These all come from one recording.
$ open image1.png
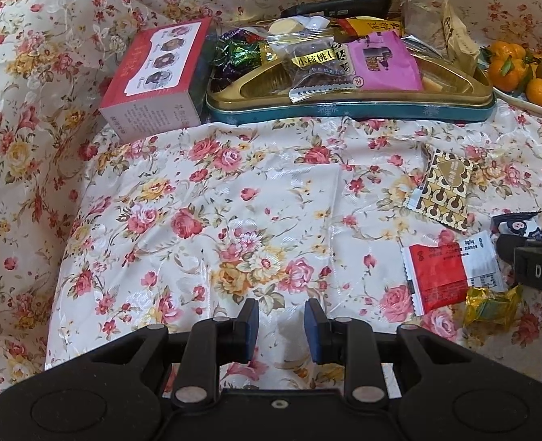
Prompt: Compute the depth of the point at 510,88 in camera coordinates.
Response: 24.0 centimeters

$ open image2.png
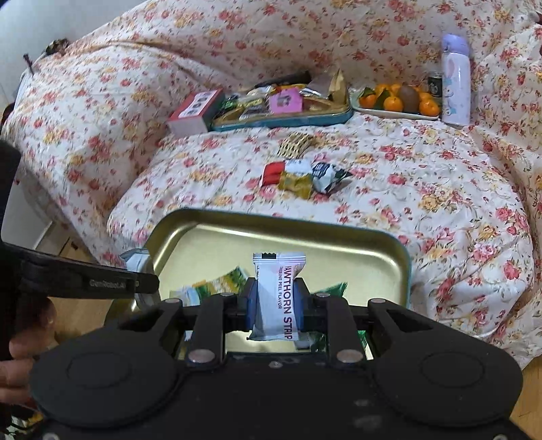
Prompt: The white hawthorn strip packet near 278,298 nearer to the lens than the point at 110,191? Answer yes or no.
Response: Yes

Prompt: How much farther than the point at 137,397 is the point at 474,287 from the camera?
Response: 16.4 centimeters

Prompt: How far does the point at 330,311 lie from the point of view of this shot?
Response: 8.2 centimeters

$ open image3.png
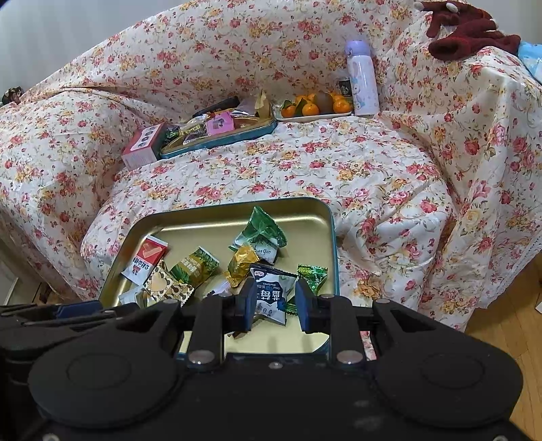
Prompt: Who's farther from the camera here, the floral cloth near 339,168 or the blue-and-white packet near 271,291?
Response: The floral cloth

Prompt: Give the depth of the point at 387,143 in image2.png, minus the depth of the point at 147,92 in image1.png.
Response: 14.6 centimeters

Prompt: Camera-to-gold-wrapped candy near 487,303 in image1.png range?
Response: 14.6 centimeters

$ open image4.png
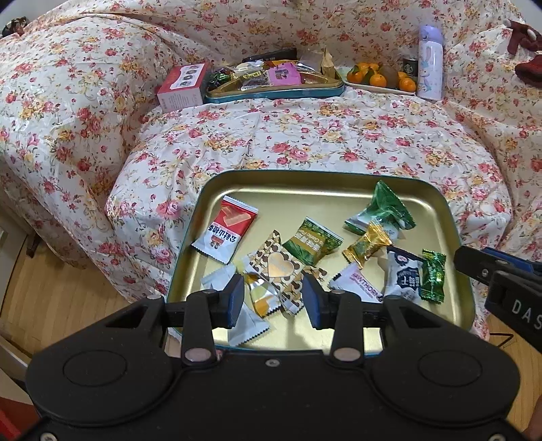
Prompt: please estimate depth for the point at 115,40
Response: 36.0 centimeters

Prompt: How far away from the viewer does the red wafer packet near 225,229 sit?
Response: 28.6 centimeters

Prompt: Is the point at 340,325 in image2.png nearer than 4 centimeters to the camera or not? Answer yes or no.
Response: No

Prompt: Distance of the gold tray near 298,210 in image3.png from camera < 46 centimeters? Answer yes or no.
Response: Yes

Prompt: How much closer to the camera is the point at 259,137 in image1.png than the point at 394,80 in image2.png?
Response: 22.6 centimeters

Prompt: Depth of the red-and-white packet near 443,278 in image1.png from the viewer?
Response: 17.0 centimeters

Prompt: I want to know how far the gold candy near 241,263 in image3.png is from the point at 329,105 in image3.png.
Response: 46.5 centimeters

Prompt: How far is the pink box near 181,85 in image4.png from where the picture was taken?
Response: 45.3 centimeters

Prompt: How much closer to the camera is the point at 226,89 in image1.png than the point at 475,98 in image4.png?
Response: 11.1 centimeters

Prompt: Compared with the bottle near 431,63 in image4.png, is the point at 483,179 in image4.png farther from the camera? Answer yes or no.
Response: No

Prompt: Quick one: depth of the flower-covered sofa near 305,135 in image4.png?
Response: 39.6 centimeters

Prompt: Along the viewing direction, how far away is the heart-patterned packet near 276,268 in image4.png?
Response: 22.7 centimeters

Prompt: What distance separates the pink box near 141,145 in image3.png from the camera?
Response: 55.6 centimeters

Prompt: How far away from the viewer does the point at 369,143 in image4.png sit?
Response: 37.7 centimeters

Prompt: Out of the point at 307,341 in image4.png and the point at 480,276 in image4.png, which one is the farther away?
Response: The point at 307,341 in image4.png

